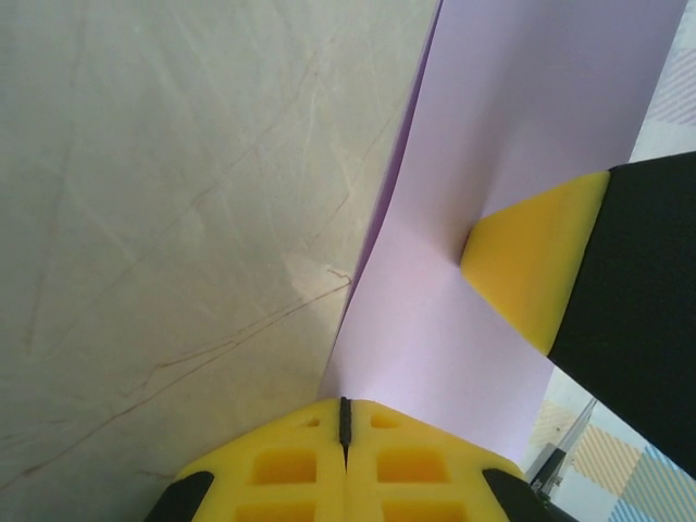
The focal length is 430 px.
(1) Looking at this photo, would you say pixel (429, 295) is nearer to the camera than pixel (401, 137)?
Solution: no
(2) How far is pixel (401, 137) from pixel (410, 452), in inches?
Solution: The distance is about 2.2 in.
(3) how much farther is pixel (489, 358) compared to pixel (410, 452)
Measure in inches.
Solution: About 3.2 in further away.
